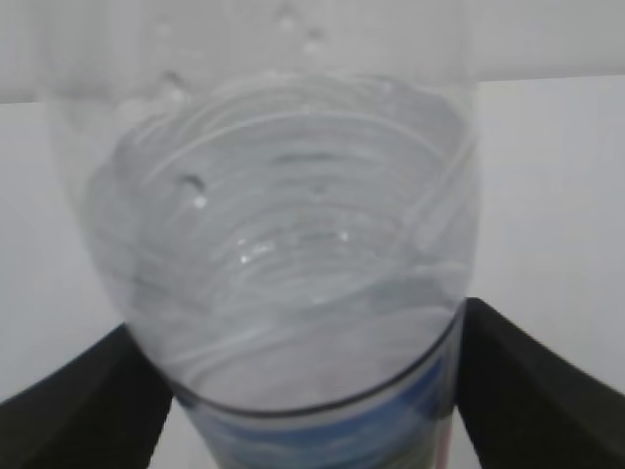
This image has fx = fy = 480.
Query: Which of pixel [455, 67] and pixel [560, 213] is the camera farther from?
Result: Looks like pixel [455, 67].
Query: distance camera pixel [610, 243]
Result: It's 24.1 centimetres away.
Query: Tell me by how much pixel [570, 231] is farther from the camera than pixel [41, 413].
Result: The gap is 18.1 centimetres.
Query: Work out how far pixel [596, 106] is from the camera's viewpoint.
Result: Pixel [596, 106] sits about 33.2 centimetres away.
